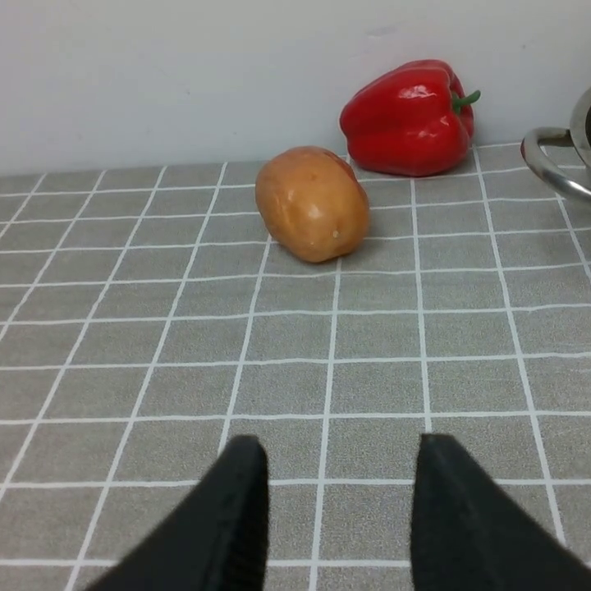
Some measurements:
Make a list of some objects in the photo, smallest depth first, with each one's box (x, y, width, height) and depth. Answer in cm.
1. brown potato: [255, 146, 114, 117], 41.6 cm
2. red bell pepper: [339, 59, 141, 117], 49.3 cm

